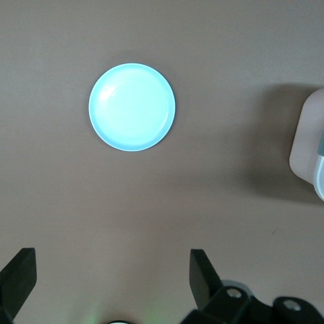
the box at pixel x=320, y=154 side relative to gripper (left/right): Right.
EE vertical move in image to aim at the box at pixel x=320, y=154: Up.
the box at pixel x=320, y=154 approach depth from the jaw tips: 11.0 in.
